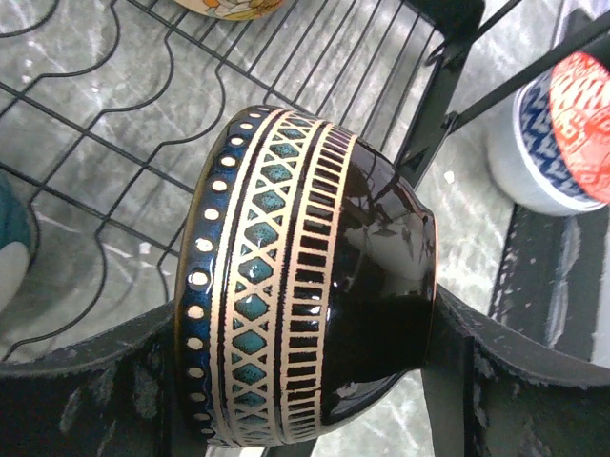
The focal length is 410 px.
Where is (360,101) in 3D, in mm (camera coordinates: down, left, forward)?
(-104, -46, 333)

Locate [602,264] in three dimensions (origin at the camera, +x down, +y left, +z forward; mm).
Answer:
(36, -295, 381)

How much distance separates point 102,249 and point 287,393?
0.19m

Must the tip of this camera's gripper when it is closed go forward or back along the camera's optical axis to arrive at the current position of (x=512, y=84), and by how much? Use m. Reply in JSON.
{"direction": "forward", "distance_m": 0.043}

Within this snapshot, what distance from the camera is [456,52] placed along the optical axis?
1.006 feet

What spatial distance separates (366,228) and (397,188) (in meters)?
0.02

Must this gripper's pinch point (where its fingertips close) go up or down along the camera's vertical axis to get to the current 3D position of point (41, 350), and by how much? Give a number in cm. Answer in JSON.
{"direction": "down", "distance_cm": 4.7}

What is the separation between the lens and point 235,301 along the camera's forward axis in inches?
3.58

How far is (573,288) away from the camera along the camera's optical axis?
0.36 meters

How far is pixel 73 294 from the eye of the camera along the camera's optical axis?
23.9 cm

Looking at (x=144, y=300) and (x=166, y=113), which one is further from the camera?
(x=166, y=113)

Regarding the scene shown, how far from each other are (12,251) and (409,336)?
0.586 feet

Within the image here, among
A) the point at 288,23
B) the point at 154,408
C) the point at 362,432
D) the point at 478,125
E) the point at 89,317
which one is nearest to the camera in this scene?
the point at 154,408

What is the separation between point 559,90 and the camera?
277mm

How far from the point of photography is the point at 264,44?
315mm

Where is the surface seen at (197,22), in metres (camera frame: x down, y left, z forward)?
(-0.148, 0.076, 0.301)

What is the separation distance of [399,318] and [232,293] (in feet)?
0.14

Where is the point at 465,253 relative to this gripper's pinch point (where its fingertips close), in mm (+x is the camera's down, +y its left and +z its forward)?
(3, -128, 185)

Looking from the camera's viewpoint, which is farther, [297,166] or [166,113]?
[166,113]

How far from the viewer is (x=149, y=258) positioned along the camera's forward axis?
25.6 cm

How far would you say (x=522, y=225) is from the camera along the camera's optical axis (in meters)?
0.36

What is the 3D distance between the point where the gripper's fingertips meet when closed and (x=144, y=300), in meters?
0.14

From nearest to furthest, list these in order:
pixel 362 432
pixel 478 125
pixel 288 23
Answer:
pixel 362 432
pixel 288 23
pixel 478 125

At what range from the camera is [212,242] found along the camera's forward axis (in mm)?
92

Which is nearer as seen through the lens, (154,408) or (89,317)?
(154,408)

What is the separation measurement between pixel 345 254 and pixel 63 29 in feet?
0.89
